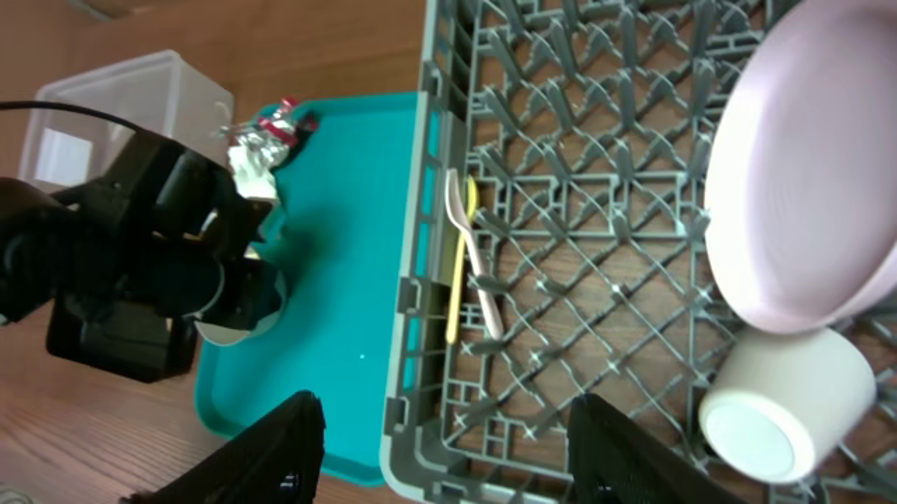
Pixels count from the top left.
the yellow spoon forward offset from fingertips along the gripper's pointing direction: 30 centimetres
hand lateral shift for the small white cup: right: 18 centimetres
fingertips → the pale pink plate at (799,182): 31 centimetres
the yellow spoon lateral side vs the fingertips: right
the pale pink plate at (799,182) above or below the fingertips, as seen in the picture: above
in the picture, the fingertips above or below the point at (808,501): above
